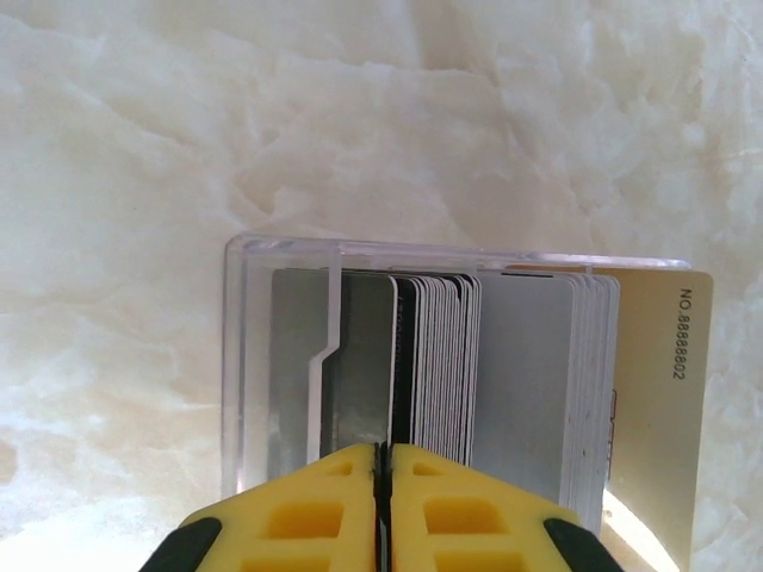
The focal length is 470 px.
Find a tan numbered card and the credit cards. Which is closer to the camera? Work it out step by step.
Tan numbered card: at (662, 395), depth ~ 13.0 cm
Credit cards: at (435, 359), depth ~ 10.0 cm
Depths: 10.0 < 13.0
Closer to the camera: credit cards
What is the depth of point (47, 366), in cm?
12.1
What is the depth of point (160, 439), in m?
0.134
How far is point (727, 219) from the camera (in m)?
0.242
